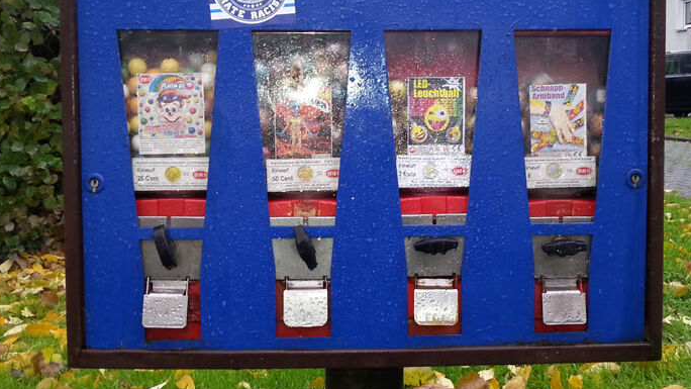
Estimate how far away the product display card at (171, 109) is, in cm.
140.8
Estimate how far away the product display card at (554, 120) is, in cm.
144.6
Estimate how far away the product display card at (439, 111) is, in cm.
142.9
